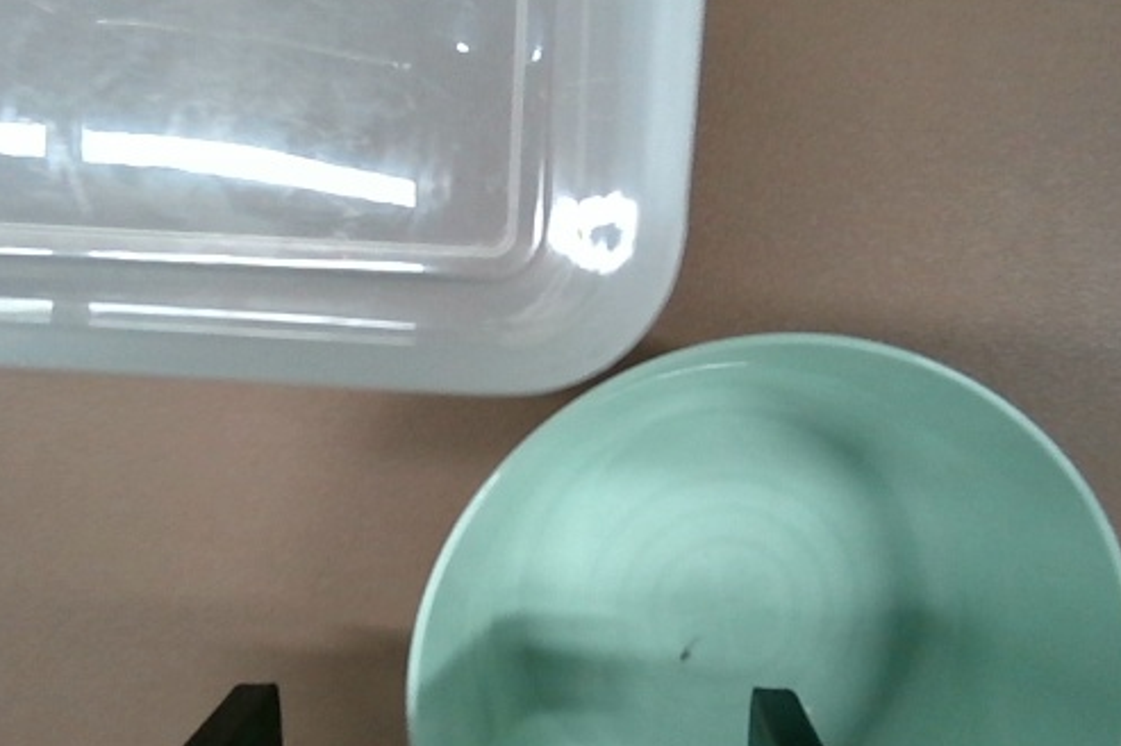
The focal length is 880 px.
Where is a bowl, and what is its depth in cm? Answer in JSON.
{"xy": [787, 542], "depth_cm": 18.5}
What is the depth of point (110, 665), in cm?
18.3
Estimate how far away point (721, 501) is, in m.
0.18
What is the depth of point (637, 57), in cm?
8.6
